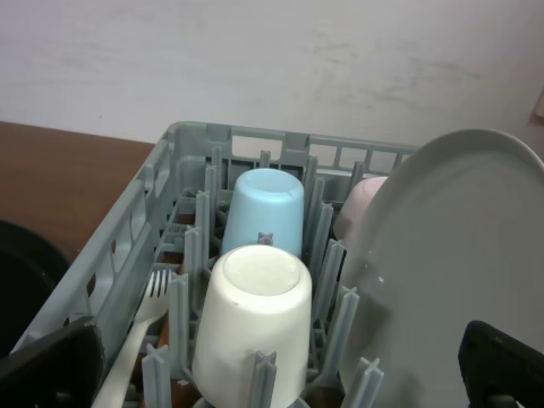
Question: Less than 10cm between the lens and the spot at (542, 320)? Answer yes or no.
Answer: no

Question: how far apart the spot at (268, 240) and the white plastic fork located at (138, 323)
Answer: around 11.7cm

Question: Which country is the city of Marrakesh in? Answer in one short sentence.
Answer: Marrakesh is in Morocco.

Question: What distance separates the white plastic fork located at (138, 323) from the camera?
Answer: around 28.2cm

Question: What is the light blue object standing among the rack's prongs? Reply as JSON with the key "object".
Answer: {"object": "cup"}

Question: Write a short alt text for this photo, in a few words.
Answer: Cups, a plate and a fork in a dish rack

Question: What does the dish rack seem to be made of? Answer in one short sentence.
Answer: The dish rack seems to be made of grey plastic.

